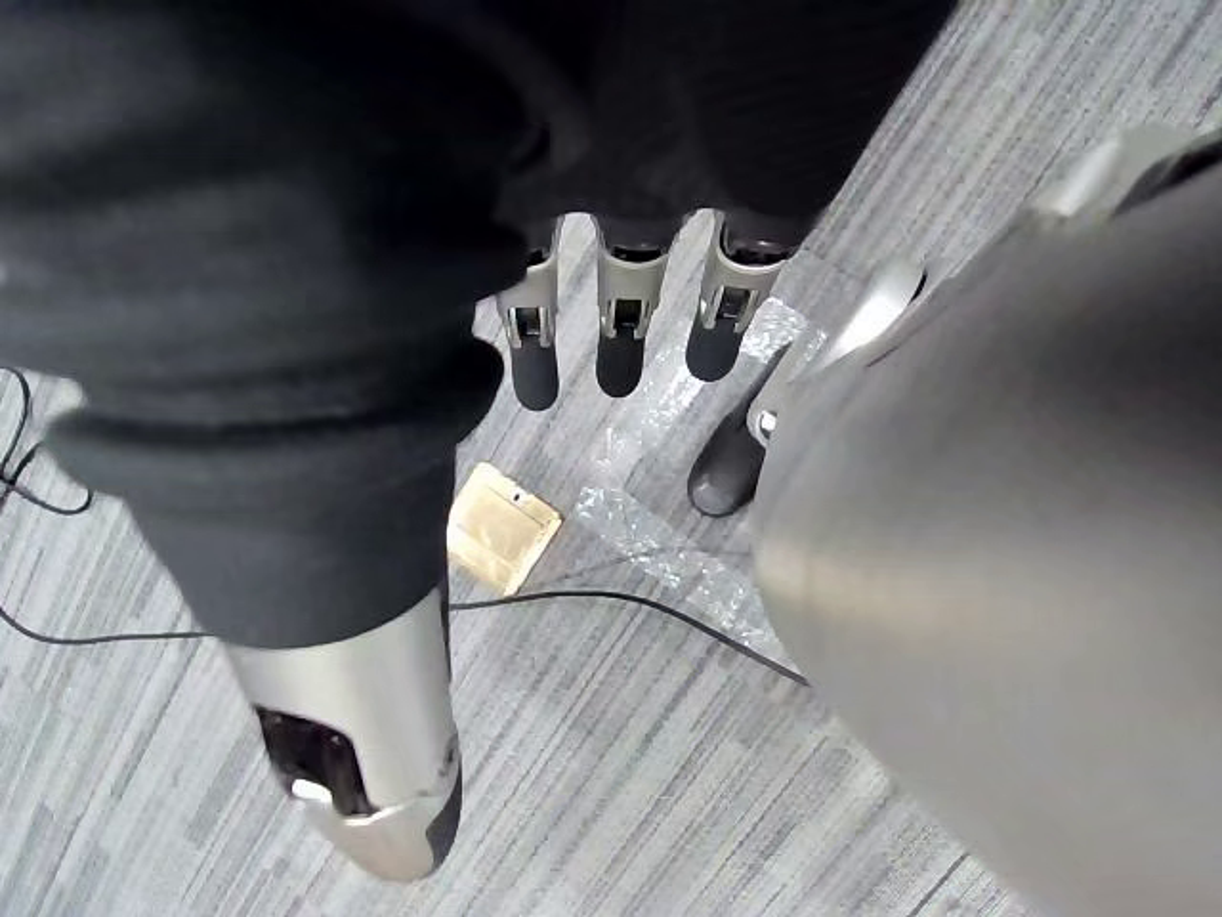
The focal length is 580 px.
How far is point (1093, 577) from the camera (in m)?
0.07
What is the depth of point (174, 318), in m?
0.04
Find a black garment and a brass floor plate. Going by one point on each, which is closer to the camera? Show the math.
Black garment: at (264, 195), depth ≈ 3.5 cm
Brass floor plate: at (503, 526), depth ≈ 69.1 cm
Depths: 3.5 < 69.1
Closer to the camera: black garment
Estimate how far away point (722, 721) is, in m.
0.64
